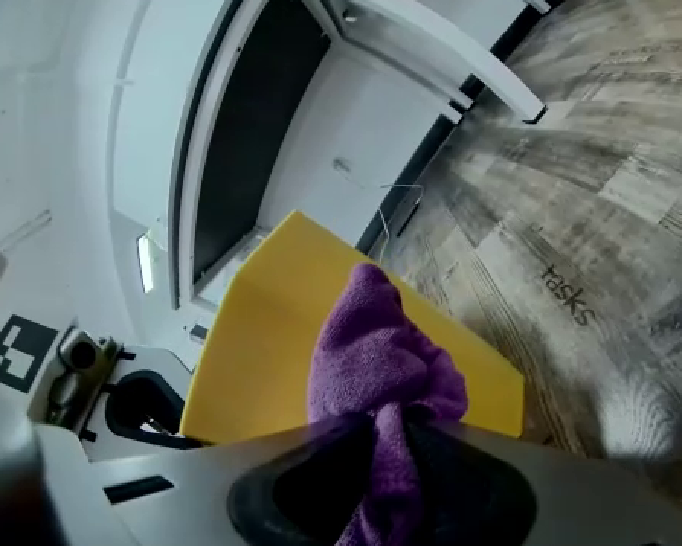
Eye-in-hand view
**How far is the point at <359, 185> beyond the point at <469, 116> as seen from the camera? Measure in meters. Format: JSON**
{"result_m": 0.397}

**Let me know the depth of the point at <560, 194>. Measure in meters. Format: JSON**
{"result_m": 0.252}

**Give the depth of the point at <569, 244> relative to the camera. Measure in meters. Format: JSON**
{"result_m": 0.208}

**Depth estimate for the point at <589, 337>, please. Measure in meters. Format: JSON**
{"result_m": 0.141}

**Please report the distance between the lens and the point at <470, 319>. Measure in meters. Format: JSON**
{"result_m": 0.336}

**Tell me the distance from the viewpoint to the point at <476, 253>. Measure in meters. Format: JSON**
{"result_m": 0.403}

